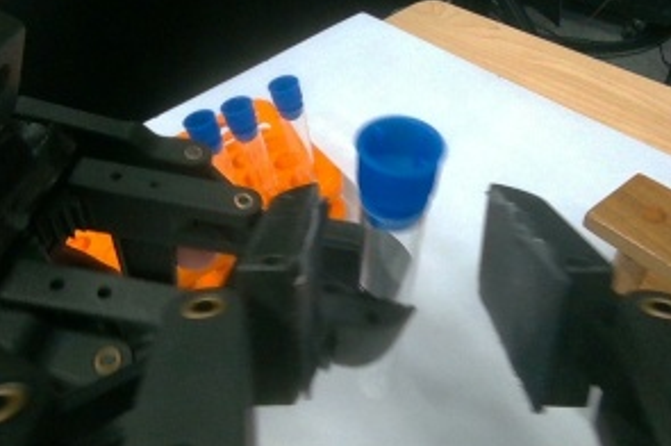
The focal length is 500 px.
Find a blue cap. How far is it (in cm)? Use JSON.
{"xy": [399, 146], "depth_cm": 9.2}
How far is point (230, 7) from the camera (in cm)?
101.9
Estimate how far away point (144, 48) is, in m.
0.91
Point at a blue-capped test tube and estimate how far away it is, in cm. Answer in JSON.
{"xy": [239, 105], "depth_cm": 24.7}
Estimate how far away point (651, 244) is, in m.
0.19
